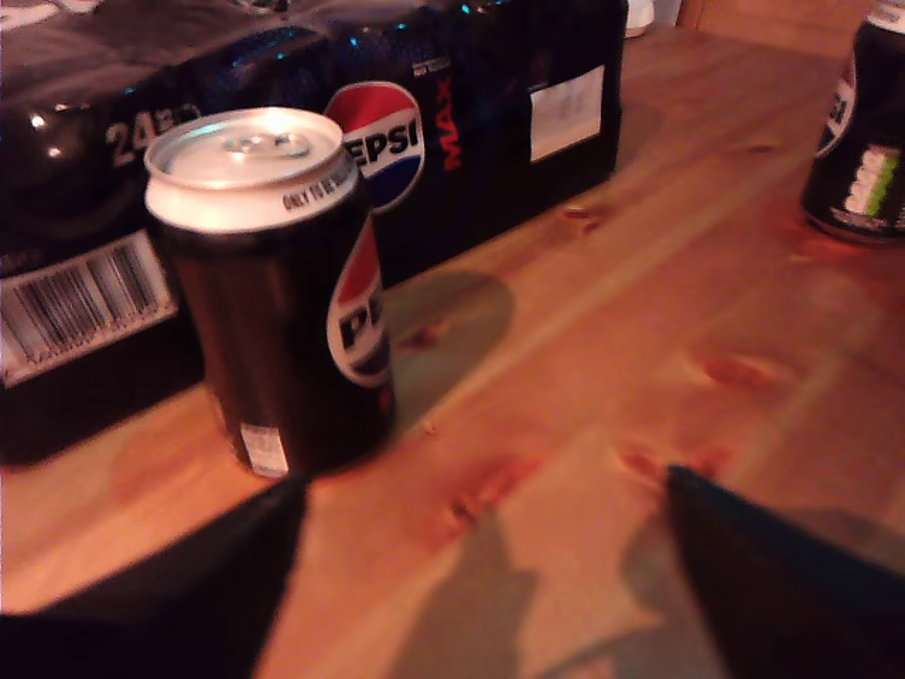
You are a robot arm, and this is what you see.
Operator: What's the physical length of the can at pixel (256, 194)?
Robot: It's about 12.1cm long.
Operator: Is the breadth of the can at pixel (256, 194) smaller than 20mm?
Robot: no
